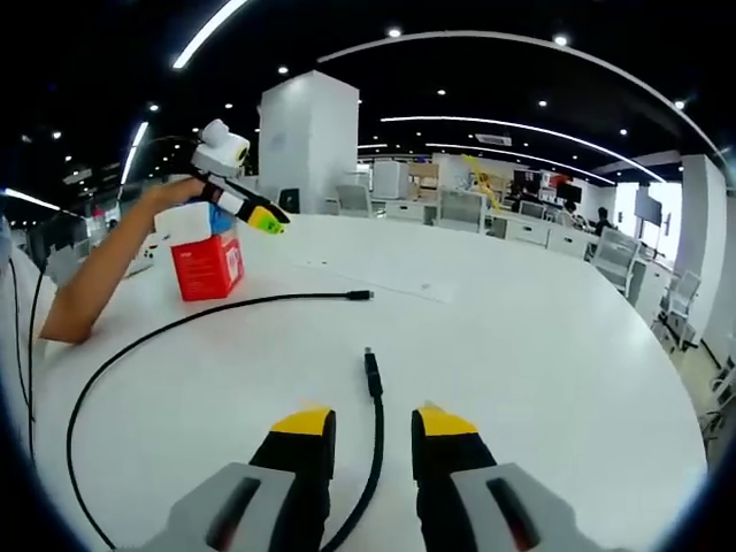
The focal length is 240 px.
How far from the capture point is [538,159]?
14.972ft

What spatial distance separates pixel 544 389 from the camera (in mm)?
168

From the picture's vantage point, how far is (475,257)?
53.6 centimetres

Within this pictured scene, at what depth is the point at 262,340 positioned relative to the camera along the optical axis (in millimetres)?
232

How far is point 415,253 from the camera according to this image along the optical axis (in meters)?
0.527

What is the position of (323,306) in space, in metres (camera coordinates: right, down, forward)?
(-0.059, 0.021, 0.302)

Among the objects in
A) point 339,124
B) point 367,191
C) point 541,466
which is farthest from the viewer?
point 339,124

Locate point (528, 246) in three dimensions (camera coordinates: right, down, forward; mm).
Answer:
(541, -149, 700)

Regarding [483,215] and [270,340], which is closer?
[270,340]

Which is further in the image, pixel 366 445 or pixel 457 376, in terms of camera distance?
pixel 457 376

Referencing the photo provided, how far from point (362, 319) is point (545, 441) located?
22.6 cm

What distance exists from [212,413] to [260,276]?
280mm

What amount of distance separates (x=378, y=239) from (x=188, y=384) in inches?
21.99

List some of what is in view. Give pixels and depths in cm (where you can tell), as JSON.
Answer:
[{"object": "black data cable", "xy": [378, 445]}, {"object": "white table", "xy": [541, 345], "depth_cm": 22.7}]

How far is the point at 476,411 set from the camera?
6.23 inches

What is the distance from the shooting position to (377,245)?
0.582 m

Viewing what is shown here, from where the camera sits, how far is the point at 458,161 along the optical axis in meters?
5.300

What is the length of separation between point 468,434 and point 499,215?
2.277 metres
